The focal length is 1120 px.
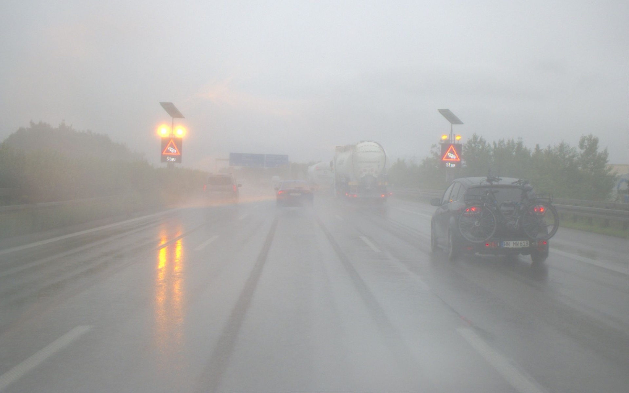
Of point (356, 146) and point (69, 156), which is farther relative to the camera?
point (356, 146)

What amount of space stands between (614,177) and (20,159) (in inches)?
629

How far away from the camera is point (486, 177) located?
61.5ft

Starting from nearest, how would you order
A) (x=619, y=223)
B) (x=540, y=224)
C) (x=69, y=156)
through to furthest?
(x=540, y=224) → (x=619, y=223) → (x=69, y=156)

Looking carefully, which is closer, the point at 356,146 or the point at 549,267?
the point at 549,267

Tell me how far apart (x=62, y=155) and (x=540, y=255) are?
1915 centimetres

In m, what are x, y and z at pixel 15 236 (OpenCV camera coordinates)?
(-6.73, 1.00, 25.43)

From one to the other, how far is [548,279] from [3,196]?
13.2 m

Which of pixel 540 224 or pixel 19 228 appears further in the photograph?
pixel 19 228

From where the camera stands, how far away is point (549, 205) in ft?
61.4

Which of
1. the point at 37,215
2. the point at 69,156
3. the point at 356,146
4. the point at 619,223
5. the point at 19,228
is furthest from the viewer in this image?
the point at 356,146

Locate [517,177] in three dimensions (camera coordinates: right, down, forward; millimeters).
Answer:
(3438, -241, 18793)

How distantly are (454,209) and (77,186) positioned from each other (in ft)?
59.5

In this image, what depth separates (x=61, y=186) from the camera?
32108 millimetres

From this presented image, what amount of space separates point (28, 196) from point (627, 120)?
15975 mm

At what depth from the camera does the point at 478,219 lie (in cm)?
1871

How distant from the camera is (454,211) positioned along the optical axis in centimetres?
1903

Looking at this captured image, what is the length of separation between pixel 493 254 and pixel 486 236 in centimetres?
41

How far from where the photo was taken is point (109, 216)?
124 feet

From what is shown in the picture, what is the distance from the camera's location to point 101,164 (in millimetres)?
39350

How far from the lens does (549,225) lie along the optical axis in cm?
1876

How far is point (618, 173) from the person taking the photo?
3057 centimetres

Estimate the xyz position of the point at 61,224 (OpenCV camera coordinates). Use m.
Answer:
(-6.77, 0.84, 30.24)
